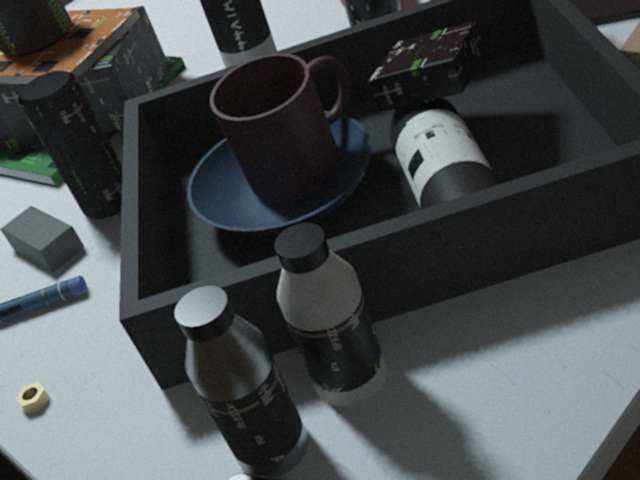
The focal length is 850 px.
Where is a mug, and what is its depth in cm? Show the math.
Pixel: (285, 135)
Endpoints: (262, 56), (325, 185)
Apparent size = sqrt((325 - 262)^2 + (185 - 56)^2) = 144 px
True size ≈ 11.9 cm
Distance from the camera = focal length * true size / apparent size = 850 * 11.9 / 144 = 70.2 cm
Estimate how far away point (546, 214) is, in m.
0.568
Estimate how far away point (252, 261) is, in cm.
68.5
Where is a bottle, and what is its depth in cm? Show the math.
Pixel: (328, 318)
Endpoints: (289, 327), (364, 301)
Apparent size = sqrt((364 - 289)^2 + (327 - 301)^2) = 79 px
True size ≈ 4.9 cm
Distance from the camera = focal length * true size / apparent size = 850 * 4.9 / 79 = 52.7 cm
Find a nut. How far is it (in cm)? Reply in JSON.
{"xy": [36, 395], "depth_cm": 62.5}
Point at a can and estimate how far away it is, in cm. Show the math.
Pixel: (75, 142)
Endpoints: (39, 76), (117, 213)
Apparent size = sqrt((117 - 39)^2 + (213 - 76)^2) = 158 px
True size ≈ 13.9 cm
Distance from the camera = focal length * true size / apparent size = 850 * 13.9 / 158 = 74.8 cm
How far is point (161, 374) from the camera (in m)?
0.599
